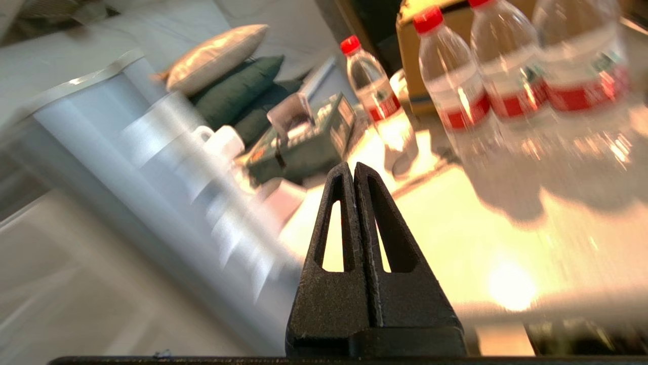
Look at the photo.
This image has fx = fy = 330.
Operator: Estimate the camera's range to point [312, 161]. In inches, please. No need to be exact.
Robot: 31 in.
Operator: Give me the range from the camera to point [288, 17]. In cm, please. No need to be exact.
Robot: 224 cm.
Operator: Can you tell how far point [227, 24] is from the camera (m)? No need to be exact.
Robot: 2.28 m.
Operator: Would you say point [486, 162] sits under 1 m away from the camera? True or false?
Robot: True.
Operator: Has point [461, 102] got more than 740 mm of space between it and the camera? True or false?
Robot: False.
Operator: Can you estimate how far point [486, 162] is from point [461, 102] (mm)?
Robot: 113 mm.
